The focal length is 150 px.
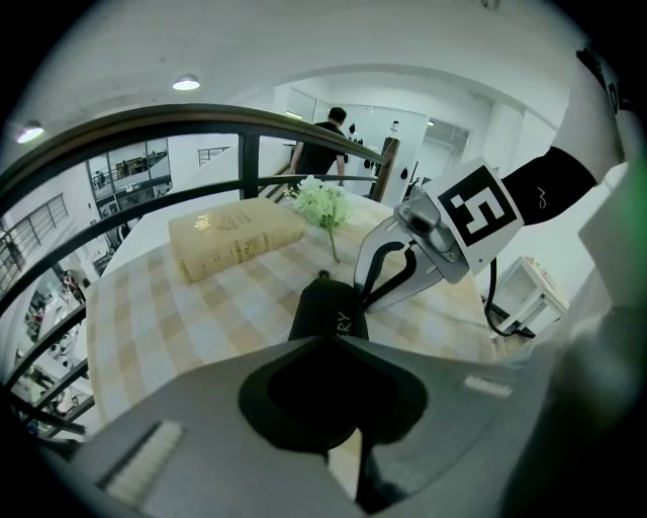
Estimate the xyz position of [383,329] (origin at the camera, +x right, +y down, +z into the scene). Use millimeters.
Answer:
(74, 87, 180)

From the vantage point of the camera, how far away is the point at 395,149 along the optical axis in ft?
4.575

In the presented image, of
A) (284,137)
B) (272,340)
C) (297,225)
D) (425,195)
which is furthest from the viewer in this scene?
(284,137)

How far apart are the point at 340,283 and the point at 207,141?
625.3cm

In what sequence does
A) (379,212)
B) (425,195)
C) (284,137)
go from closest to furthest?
(425,195) < (284,137) < (379,212)

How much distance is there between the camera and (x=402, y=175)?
2965 mm

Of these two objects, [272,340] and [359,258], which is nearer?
[272,340]

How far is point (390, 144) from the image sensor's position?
1.370 m

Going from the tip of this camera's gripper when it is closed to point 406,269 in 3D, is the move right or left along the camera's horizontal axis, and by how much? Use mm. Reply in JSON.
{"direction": "right", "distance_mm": 86}

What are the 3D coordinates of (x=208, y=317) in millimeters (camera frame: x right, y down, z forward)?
(-138, 65, 149)

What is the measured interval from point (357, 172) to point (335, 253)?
12.972ft

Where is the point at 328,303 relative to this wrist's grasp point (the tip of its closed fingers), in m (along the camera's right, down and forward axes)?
(-0.006, -0.015, 0.030)

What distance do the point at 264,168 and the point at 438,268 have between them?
256.1cm

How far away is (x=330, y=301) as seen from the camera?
141 millimetres

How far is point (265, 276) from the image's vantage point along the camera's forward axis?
0.715ft

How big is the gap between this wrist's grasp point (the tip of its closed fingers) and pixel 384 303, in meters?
0.084

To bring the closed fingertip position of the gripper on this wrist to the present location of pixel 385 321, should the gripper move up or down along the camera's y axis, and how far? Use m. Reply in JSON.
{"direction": "down", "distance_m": 0.027}

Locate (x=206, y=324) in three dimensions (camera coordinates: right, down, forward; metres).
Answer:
(-0.136, 0.071, 0.142)

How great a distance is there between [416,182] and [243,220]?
585.8 centimetres

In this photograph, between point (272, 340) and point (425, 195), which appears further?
point (272, 340)

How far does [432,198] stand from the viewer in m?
0.117

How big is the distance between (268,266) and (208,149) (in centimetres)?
577.7

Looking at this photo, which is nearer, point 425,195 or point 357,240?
point 425,195

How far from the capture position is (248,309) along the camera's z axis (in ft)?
0.561

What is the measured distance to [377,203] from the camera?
2.382ft

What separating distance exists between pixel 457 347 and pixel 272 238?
33.6 cm

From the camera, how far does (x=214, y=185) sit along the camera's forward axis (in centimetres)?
37.2
